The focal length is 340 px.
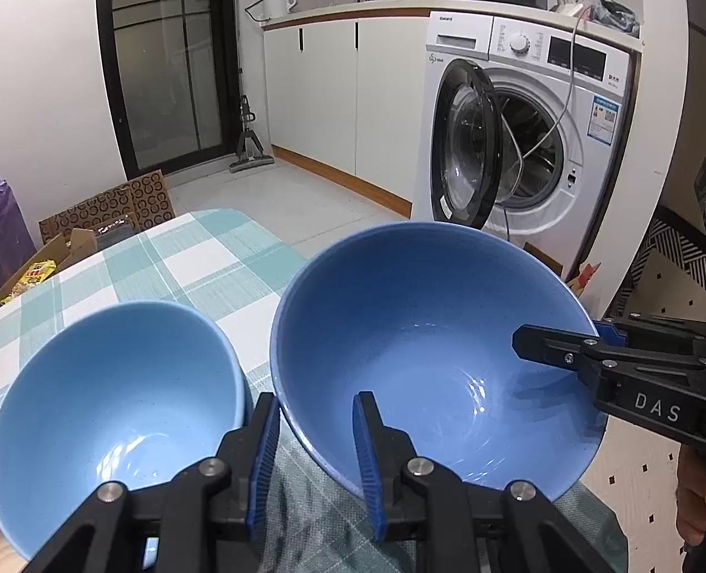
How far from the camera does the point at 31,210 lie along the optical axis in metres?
0.74

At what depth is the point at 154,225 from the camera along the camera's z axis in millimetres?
1057

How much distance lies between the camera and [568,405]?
0.487ft

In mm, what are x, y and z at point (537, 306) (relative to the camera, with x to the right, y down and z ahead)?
(113, 10, 187)

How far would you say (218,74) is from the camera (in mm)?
1529

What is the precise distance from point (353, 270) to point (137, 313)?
13.5cm

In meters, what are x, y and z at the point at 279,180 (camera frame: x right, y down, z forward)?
(-0.376, -0.567, 1.723)

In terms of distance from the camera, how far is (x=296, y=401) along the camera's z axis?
0.13m

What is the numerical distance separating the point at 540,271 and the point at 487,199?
50.1cm

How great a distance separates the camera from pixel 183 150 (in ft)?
5.46

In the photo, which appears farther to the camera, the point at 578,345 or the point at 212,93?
the point at 212,93

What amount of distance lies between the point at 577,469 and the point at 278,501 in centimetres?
17.5

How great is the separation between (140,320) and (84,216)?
3.460 feet

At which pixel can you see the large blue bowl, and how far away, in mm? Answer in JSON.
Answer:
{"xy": [431, 343], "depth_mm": 221}

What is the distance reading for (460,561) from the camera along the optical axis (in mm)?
46

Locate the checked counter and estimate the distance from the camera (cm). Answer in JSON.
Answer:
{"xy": [185, 276], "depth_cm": 35.9}

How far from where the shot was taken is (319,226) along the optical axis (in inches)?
53.21

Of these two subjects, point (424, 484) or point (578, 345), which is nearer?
point (424, 484)

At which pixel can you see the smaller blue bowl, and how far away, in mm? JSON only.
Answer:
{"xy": [113, 400], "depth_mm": 182}

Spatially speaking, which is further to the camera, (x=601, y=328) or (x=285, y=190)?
(x=285, y=190)
